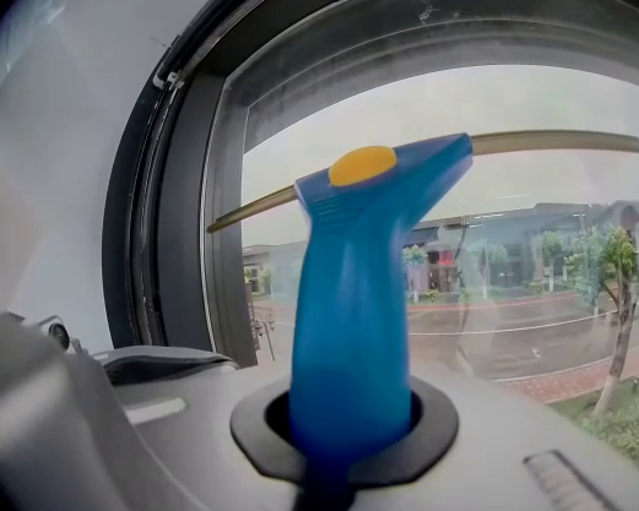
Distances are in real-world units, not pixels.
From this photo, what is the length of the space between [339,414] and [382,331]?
1.25 inches

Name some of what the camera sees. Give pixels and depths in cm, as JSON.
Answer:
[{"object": "handle", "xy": [355, 306], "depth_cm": 5.3}]

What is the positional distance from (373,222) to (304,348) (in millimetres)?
46

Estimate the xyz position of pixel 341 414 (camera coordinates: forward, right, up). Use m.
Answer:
(0.048, 0.005, -0.051)

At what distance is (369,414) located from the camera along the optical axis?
0.047m

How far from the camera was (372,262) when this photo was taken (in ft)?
0.180

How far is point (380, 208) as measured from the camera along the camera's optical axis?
5.8 cm

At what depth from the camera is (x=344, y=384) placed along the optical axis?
50 millimetres

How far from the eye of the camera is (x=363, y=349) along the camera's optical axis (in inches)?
1.98

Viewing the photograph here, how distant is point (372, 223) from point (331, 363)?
46 mm

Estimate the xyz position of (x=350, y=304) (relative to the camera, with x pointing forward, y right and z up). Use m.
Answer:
(0.053, 0.009, -0.015)

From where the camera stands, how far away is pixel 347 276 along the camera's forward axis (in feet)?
0.180

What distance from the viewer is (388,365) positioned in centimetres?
5.0

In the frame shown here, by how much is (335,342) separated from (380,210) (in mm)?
45

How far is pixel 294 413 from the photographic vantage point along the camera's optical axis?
0.181 ft
